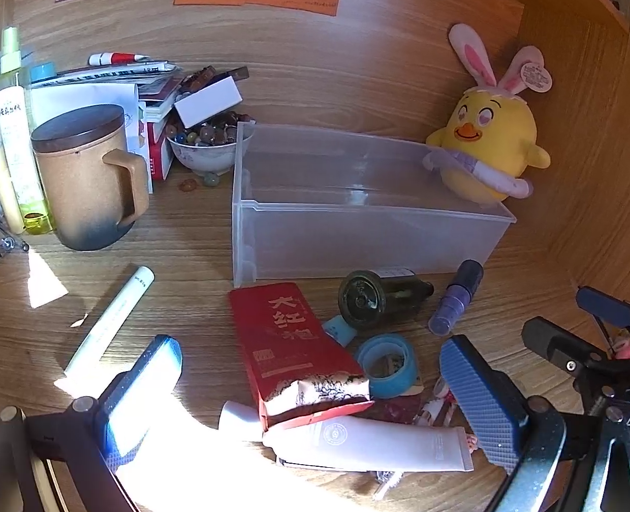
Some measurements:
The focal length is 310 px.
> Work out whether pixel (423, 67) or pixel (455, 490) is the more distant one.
Pixel (423, 67)
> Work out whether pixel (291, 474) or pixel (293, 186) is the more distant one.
Pixel (293, 186)
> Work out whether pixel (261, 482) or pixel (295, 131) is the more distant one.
Pixel (295, 131)
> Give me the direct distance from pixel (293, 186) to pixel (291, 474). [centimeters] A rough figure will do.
30 cm
